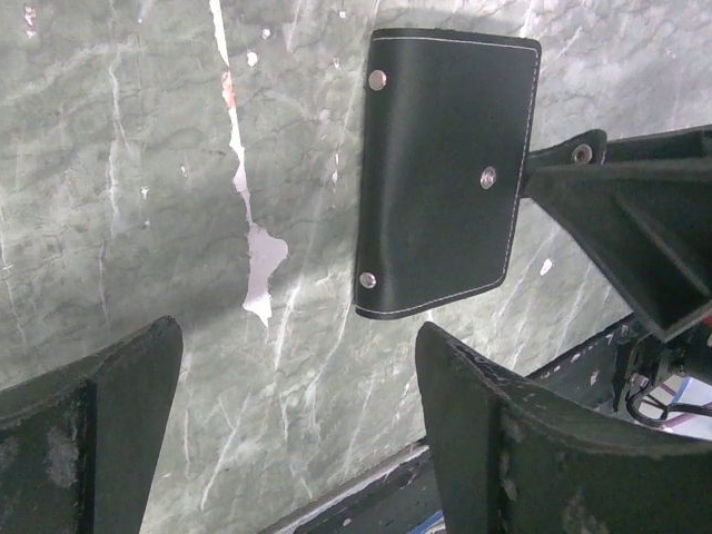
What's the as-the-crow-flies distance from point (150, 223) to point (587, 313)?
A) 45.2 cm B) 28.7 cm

B

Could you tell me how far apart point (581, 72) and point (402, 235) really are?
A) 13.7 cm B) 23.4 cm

A

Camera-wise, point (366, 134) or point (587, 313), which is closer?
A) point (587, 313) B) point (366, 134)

B

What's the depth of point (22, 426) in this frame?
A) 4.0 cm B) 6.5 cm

B

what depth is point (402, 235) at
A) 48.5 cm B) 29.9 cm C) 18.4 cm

C

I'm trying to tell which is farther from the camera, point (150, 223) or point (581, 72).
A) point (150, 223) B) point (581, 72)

B

